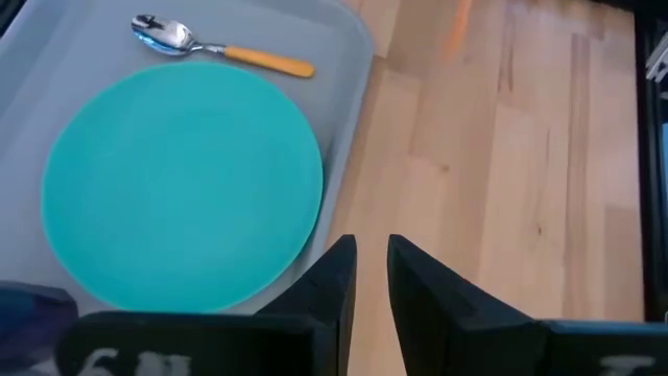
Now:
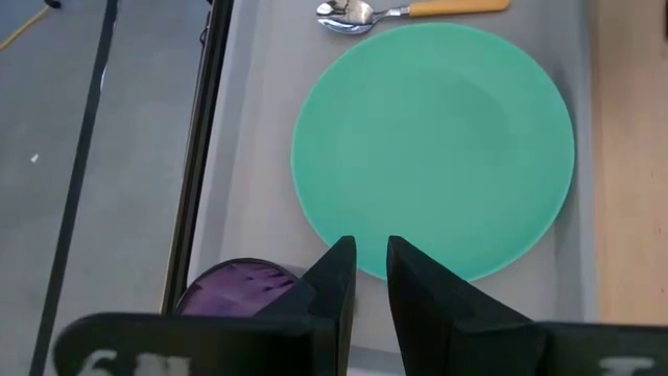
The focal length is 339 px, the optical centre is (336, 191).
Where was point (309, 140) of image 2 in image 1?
[78, 145]
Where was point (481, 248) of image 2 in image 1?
[217, 287]
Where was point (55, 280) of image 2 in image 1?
out of view
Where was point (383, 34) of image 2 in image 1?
[194, 64]
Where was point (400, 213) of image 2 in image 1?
[151, 239]
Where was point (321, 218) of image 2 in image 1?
[59, 230]
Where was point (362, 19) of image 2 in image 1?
[177, 43]
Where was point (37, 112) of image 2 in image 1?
out of view
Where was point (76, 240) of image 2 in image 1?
out of view
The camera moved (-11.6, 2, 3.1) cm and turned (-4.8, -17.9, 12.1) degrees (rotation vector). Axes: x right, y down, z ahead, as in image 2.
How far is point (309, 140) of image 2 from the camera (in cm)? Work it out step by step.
Match in image 1: (78, 145)
Lens distortion: small
Without the rotation = (78, 145) rotated by (4.8, 17.9, -12.1) degrees = (209, 162)
Parallax in x = 209 - 309 = -100 px
Pixels from centre = 209 - 336 = -127 px
Depth = (focal length * move right - pixels from centre * move ahead) / parallax = (339 * (-11.6) - (-127) * 3.1) / (-100) = (-3932.4 - (-393.7)) / (-100) = -3538.7 / (-100) = 35.4 cm
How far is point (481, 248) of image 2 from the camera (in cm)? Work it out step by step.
Match in image 1: (217, 287)
Lens distortion: small
Without the rotation = (217, 287) rotated by (4.8, 17.9, -12.1) degrees = (346, 264)
Parallax in x = 346 - 481 = -135 px
Pixels from centre = 346 - 336 = 10 px
Depth = (focal length * move right - pixels from centre * move ahead) / parallax = (339 * (-11.6) - 10 * 3.1) / (-135) = (-3932.4 - 31) / (-135) = -3963.4 / (-135) = 29.4 cm
